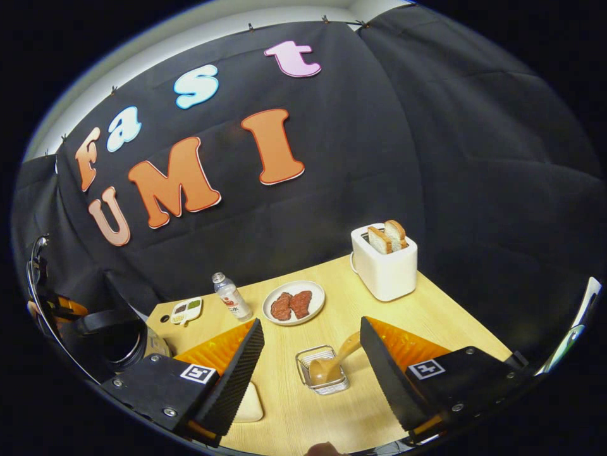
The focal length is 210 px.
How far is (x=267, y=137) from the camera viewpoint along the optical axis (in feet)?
2.148

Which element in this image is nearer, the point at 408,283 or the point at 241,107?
the point at 408,283

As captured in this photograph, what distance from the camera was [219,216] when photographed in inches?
28.47

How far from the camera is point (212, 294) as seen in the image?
792 mm

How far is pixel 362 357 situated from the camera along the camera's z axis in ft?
1.106

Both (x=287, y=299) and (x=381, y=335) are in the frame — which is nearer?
(x=381, y=335)

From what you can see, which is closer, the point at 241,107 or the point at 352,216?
the point at 241,107

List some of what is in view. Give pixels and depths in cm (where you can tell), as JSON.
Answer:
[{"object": "wire chopstick holder", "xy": [321, 373]}, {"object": "table", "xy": [439, 316], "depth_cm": 35.9}]

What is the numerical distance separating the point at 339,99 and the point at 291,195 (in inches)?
18.96

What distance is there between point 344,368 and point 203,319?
557 millimetres

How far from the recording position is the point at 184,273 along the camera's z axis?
2.575ft

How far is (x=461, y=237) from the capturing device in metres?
0.606

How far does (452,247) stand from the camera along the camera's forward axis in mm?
663

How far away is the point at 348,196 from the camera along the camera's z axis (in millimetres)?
765

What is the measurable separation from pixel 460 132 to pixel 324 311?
2.613 ft

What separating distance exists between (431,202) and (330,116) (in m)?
0.559

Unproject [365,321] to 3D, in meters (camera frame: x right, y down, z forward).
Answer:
(0.046, 0.079, 0.131)

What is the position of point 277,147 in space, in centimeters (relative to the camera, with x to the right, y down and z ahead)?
(-9.5, -32.7, 67.3)
